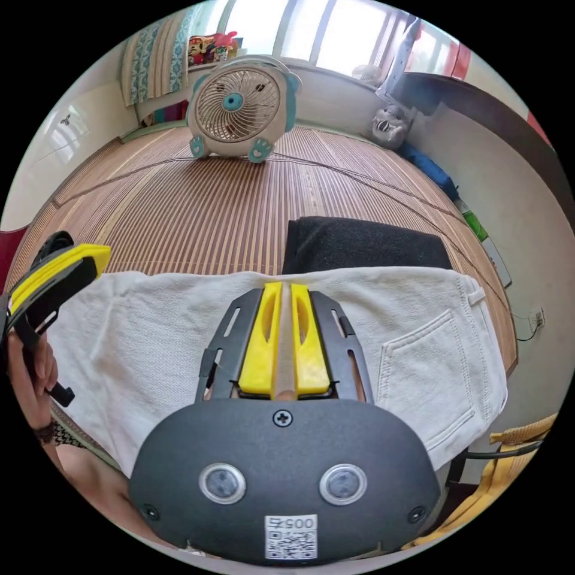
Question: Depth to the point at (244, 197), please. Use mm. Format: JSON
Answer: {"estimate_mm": 285}

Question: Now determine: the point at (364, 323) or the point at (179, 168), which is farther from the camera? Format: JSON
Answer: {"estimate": "point at (179, 168)"}

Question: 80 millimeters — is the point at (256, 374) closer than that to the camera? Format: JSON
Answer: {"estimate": true}

